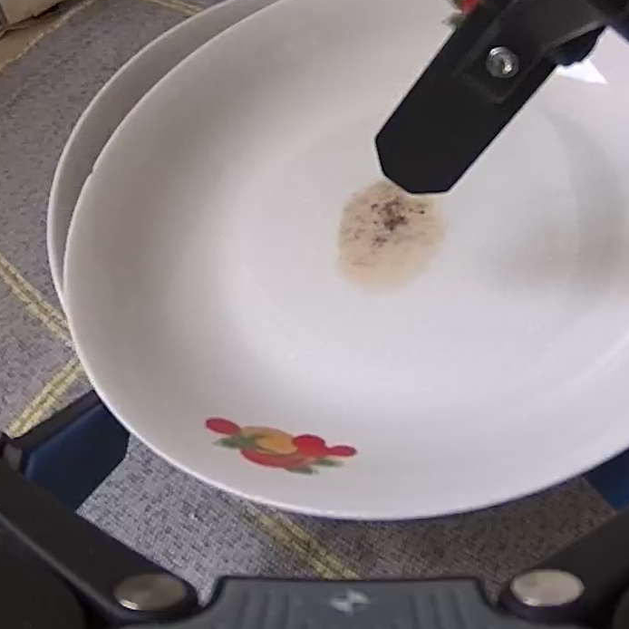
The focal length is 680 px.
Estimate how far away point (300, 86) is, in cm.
20.5
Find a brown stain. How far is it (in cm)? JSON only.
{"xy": [389, 235], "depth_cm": 18.0}
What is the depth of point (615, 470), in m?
0.11
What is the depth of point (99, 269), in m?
0.15
